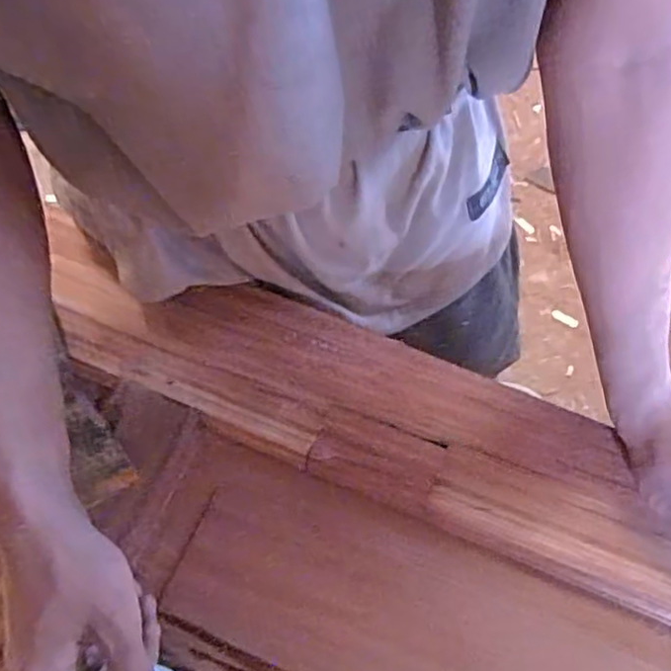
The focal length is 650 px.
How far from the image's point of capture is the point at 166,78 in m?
0.309

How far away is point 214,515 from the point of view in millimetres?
457

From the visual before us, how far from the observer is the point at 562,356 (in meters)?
1.352

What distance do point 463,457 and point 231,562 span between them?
0.568ft

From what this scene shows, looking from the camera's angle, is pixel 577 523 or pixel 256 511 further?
pixel 256 511

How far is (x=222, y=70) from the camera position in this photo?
28.9cm

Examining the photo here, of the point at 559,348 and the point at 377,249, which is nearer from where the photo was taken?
the point at 377,249

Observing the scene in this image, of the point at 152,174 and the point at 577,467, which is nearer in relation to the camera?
the point at 152,174

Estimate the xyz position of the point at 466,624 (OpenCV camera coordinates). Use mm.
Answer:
(85, 188, 391)

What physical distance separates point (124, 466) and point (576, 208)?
34.3 centimetres

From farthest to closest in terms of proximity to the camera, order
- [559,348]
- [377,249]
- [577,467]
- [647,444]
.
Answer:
[559,348] → [377,249] → [577,467] → [647,444]

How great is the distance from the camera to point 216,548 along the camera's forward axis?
17.59 inches

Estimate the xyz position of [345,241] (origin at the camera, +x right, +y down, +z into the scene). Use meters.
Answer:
(0.011, -0.061, 0.455)

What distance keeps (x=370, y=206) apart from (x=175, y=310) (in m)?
0.170

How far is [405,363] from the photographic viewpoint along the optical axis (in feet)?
1.517

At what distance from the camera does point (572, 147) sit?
1.040 feet

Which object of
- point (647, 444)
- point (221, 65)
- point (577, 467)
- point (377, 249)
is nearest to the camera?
point (221, 65)

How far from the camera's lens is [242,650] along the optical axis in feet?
1.367

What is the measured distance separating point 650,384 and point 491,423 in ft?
0.363

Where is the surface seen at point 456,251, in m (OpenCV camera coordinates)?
(0.103, -0.067, 0.535)

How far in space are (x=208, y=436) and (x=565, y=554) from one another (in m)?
0.263

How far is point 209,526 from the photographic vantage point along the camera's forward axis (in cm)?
45.4

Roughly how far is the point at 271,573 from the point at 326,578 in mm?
38
